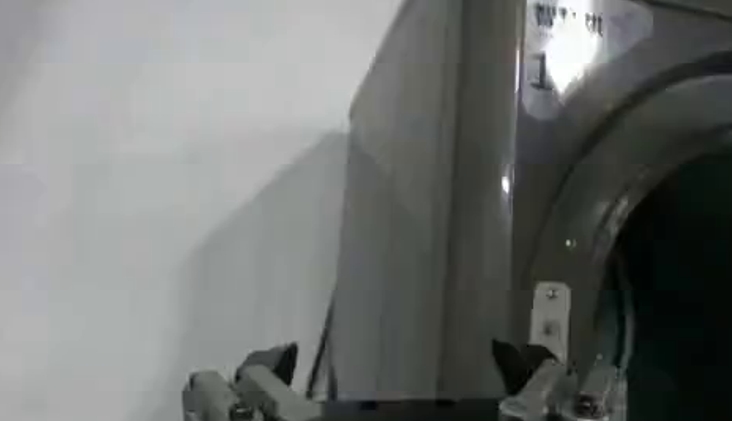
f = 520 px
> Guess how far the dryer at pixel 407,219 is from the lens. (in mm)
Approx. 559 mm
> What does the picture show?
A robot gripper is in front of a grey front-loading machine, like a washer or dryer, with a round dark opening, next to a pale wall.
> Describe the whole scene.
A grey machine with a large round opening, resembling a washer or dryer, fills the right side, with a glare-covered label near its top. A plain pale wall with a shadow on it is on the left. Two gripper fingers with dark tips reach in from the bottom edge.
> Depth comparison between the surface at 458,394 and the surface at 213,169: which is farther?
The surface at 213,169
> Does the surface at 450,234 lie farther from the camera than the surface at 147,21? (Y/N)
N
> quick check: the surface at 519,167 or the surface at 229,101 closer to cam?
The surface at 519,167
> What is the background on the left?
A plain white wall
